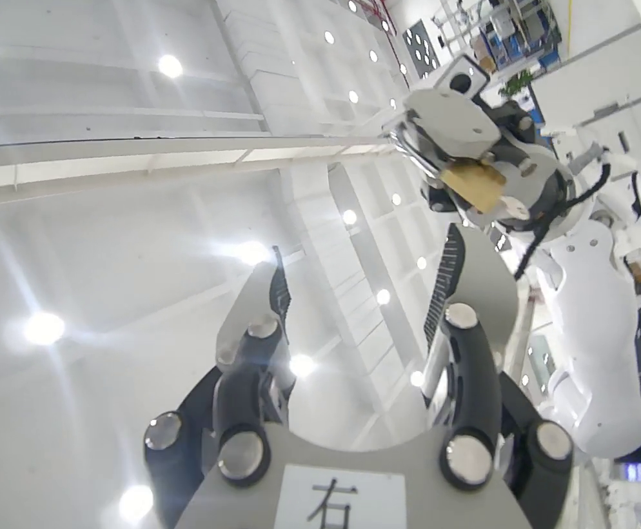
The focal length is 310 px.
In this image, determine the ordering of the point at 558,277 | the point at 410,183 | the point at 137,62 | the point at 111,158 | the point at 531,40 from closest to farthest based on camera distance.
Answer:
the point at 558,277 → the point at 111,158 → the point at 137,62 → the point at 531,40 → the point at 410,183

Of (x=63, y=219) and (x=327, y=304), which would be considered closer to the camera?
(x=63, y=219)

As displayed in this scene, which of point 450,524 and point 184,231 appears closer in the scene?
point 450,524

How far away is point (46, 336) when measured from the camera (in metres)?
2.203

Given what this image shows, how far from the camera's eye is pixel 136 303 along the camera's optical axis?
2.810m

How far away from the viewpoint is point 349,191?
4688 millimetres

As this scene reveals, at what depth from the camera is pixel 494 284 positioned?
0.103 metres

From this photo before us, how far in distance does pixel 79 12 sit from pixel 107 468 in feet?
13.504

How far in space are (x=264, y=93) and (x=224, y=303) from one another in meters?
2.573

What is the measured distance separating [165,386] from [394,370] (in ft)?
9.667

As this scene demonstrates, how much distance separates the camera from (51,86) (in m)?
2.639

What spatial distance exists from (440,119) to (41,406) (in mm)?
3108

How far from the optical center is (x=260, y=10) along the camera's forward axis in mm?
3955

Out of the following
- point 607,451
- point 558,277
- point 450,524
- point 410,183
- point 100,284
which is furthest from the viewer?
point 410,183

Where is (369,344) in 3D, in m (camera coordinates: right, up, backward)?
(0.673, -1.065, -4.179)

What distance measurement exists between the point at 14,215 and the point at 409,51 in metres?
7.158

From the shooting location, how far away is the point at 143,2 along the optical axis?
3296mm

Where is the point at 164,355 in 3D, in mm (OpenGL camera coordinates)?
(-1391, -808, -2855)

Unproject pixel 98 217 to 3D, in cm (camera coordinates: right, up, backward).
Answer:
(-195.0, 41.6, -275.4)

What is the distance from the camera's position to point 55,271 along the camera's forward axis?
246.9 cm

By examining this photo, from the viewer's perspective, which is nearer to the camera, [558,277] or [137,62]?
[558,277]

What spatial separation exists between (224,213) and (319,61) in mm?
3207

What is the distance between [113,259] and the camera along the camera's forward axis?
2785mm
